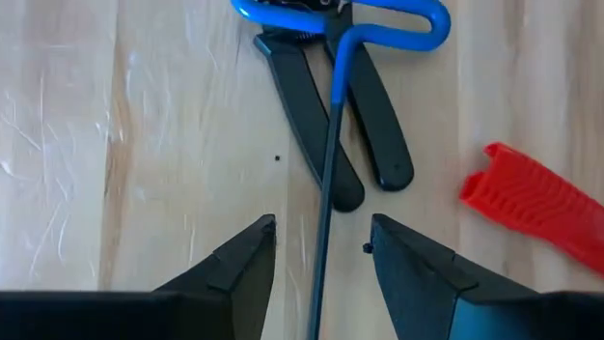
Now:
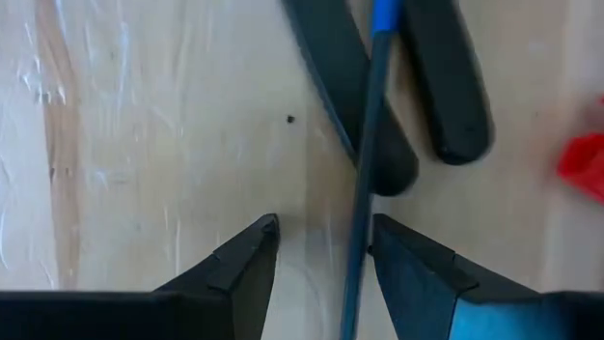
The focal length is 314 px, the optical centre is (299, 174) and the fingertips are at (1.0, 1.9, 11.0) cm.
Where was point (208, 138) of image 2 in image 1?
[220, 169]
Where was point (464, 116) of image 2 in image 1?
[392, 156]
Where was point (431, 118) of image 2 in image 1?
[371, 158]
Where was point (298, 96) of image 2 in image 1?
[283, 142]
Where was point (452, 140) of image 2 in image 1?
[385, 173]
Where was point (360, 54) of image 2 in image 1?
[323, 116]
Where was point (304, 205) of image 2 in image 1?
[286, 220]
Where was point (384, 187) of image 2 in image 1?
[341, 205]
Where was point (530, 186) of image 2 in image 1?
[441, 209]
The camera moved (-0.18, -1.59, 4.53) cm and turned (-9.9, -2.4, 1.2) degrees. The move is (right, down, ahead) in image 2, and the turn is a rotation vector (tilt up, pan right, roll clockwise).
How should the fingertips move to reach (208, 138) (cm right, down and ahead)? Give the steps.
Same point in image 1: (220, 169)
Lens distortion: small
Without the rotation = (220, 169) rotated by (9.9, 2.4, -1.2) degrees = (232, 116)
Parallax in x = 232 - 208 = 24 px
Pixels from centre = 232 - 299 = -67 px
Depth = (focal length * move right - pixels from centre * move ahead) / parallax = (314 * (-0.18) - (-67) * 4.53) / 24 = (-56.52 - (-303.51)) / 24 = 246.99 / 24 = 10.3 cm
Right of the camera = (x - centre x) * depth / focal length = (208 - 299) * 10.3 / 314 = -3.0 cm
Down from the camera = (y - centre y) * depth / focal length = (138 - 174) * 10.3 / 314 = -1.2 cm
From the fingertips = (right, down, depth) - fingertips = (-3.0, -1.2, 10.3) - (1.0, 1.9, 11.0) = (-4.0, -3.1, -0.7) cm
Is that point where the fingertips would close? no
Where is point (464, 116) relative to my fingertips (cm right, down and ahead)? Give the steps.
Same point in image 1: (392, 156)
Lens distortion: small
Without the rotation = (392, 156) rotated by (9.9, 2.4, -1.2) degrees = (408, 98)
Parallax in x = 408 - 464 = -56 px
Pixels from centre = 408 - 299 = 109 px
Depth = (focal length * move right - pixels from centre * move ahead) / parallax = (314 * (-0.18) - 109 * 4.53) / (-56) = (-56.52 - 493.77) / (-56) = -550.29 / (-56) = 9.8 cm
Right of the camera = (x - centre x) * depth / focal length = (464 - 299) * 9.8 / 314 = 5.1 cm
Down from the camera = (y - centre y) * depth / focal length = (116 - 174) * 9.8 / 314 = -1.8 cm
From the fingertips = (right, down, depth) - fingertips = (5.1, -1.8, 9.8) - (1.0, 1.9, 11.0) = (4.1, -3.7, -1.2) cm
Is that point where the fingertips would close? no
